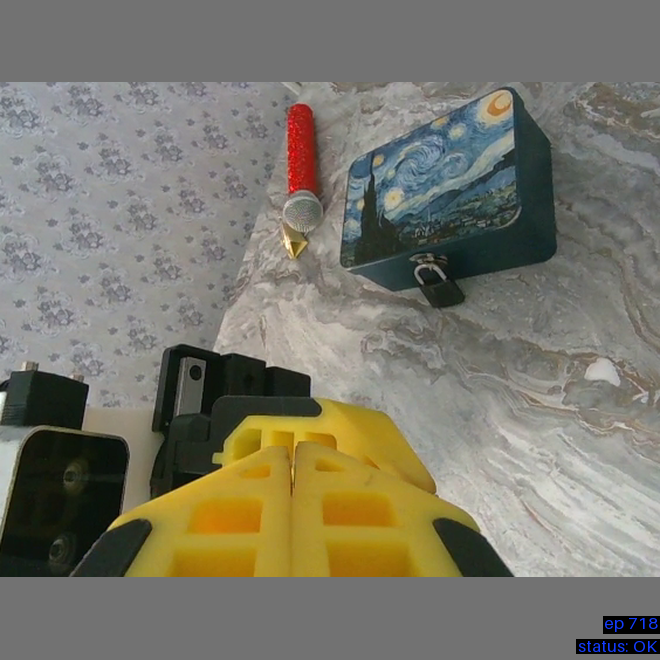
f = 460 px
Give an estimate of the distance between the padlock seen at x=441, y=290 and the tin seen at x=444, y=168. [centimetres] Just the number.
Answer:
10.5
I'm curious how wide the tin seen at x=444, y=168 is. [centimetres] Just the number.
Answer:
19.2
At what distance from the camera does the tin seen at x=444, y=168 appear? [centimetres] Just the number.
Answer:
38.4
